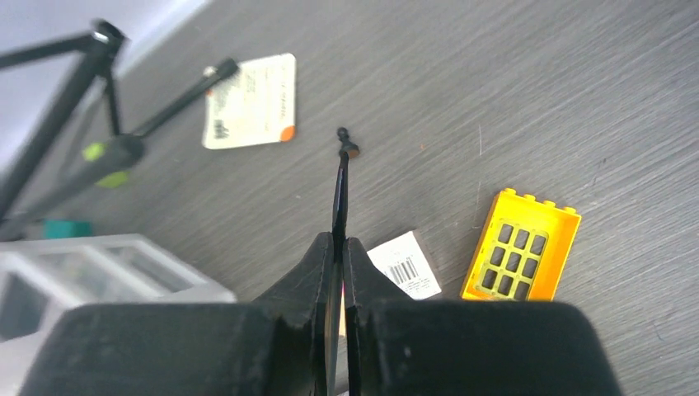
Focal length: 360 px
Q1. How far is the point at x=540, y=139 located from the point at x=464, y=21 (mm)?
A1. 134

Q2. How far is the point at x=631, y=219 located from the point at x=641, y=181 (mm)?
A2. 32

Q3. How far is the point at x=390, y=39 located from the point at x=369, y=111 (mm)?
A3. 76

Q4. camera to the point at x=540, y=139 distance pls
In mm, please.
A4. 319

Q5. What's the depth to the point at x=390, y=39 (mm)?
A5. 361

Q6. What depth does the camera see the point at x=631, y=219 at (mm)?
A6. 297

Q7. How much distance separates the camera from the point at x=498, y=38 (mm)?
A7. 332

